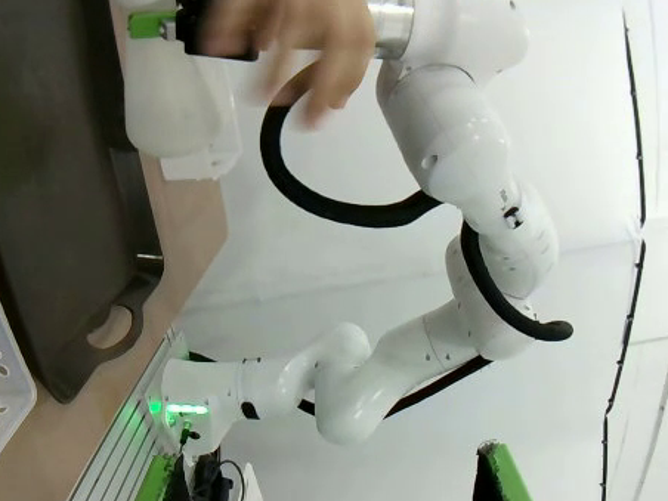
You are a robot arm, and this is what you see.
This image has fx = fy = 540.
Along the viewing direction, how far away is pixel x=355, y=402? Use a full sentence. Measured from the camera, pixel x=355, y=402 is 83.9 centimeters away.
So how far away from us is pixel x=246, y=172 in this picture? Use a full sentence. Seen from the camera, pixel x=246, y=172 lies at a depth of 164.6 centimeters.
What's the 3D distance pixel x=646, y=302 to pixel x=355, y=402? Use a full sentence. The distance of pixel x=646, y=302 from pixel x=355, y=402 is about 134.2 centimeters.
